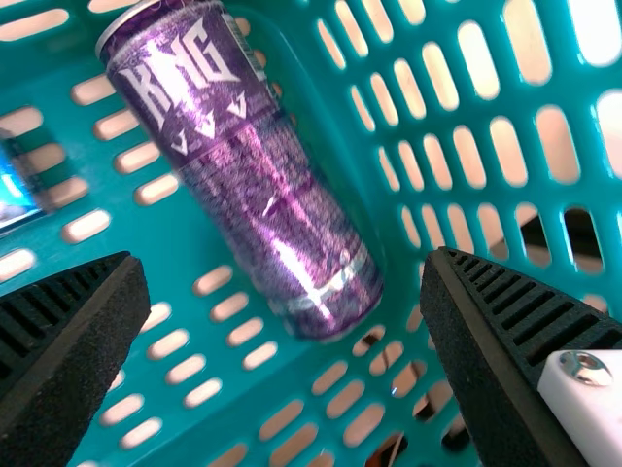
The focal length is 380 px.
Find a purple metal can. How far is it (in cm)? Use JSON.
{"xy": [178, 58], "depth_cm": 13.2}
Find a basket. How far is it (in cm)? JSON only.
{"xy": [448, 138], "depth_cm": 15.8}
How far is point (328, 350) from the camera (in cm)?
22.0
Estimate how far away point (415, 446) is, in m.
0.153
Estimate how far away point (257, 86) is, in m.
0.148
